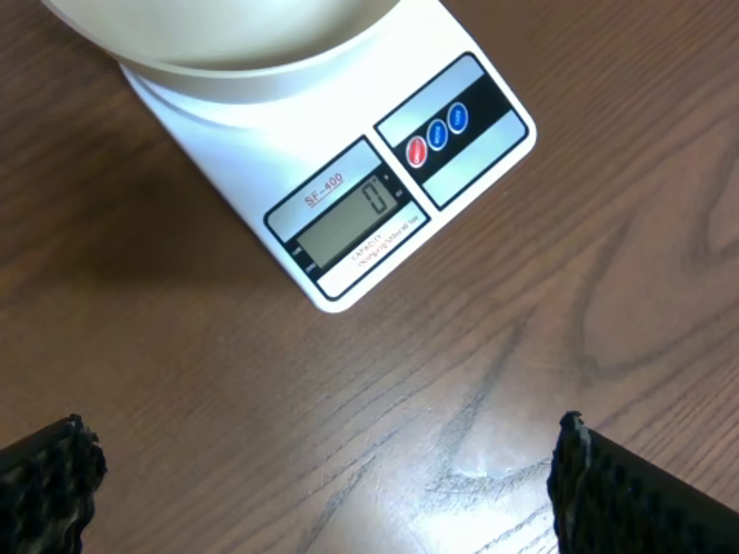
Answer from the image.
(1) How much is the width of the display @ <368, 202> in centimeters? Number only.
Solution: 1.9
(2) What's the camera's distance to the digital scale in centimeters? Number only.
Solution: 25.2
(3) Estimate the actual length of the display @ <368, 202>. Measure in centimeters. Number only.
Solution: 5.3
